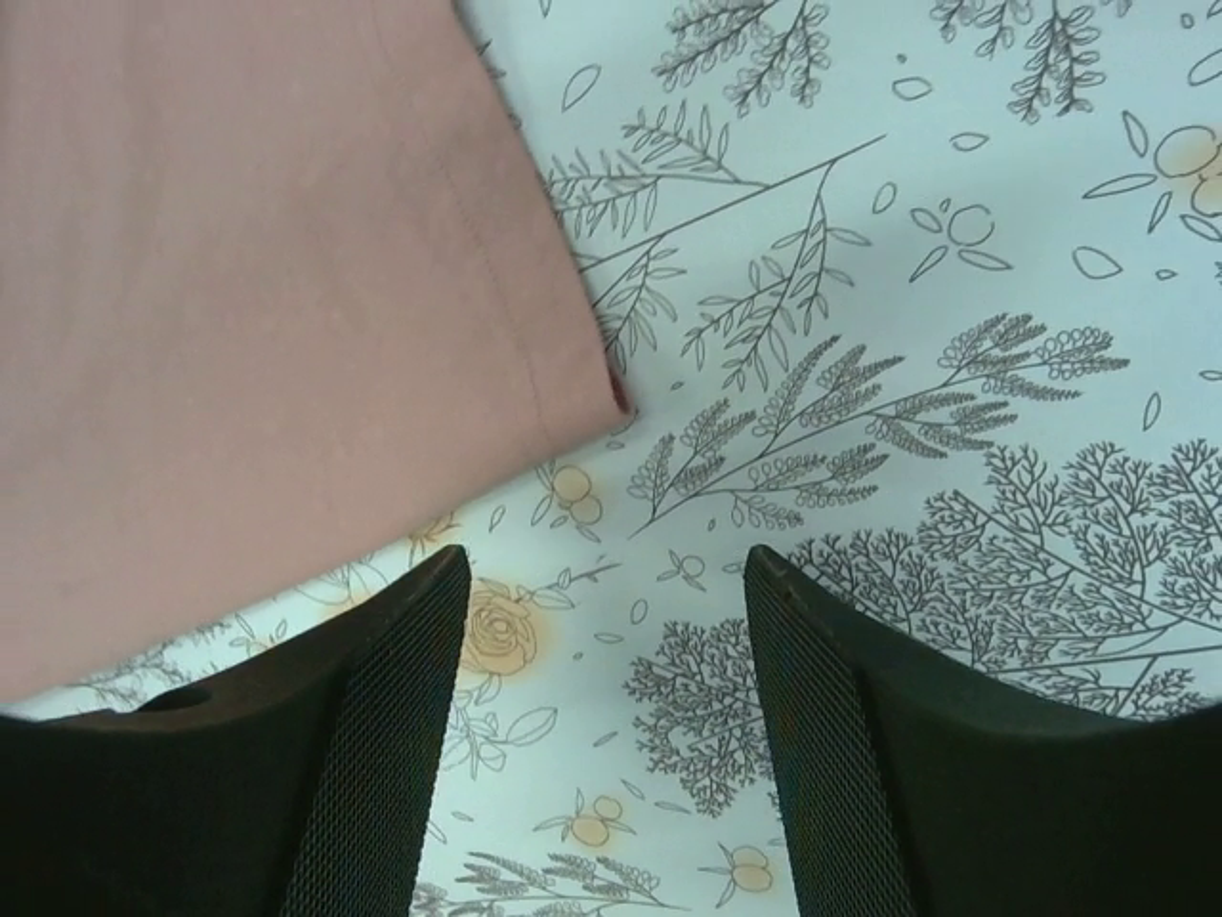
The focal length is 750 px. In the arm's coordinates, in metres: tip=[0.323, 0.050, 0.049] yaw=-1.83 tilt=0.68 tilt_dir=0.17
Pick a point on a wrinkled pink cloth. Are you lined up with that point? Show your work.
Wrinkled pink cloth: pixel (298, 323)
Spot straight below the gripper: (658, 506)
Gap right in the image: about -0.100 m
Gap up in the image: about 0.043 m
Image right, in the arm's axes = (cos(yaw), sin(yaw)) = (cos(-1.83), sin(-1.83)) = (-0.256, -0.967)
Image up, in the arm's axes = (-sin(yaw), cos(yaw)) = (0.967, -0.256)
Move = gap right * image right + gap up * image up = -0.100 * (-0.256, -0.967) + 0.043 * (0.967, -0.256) = (0.067, 0.086) m
Goal = tip + move = (0.323, 0.050) + (0.067, 0.086) = (0.390, 0.136) m
Length of the move = sqrt(0.067^2 + 0.086^2) = 0.109 m
Lined up (within 0.02 m)? 0.109 >= 0.02, so no
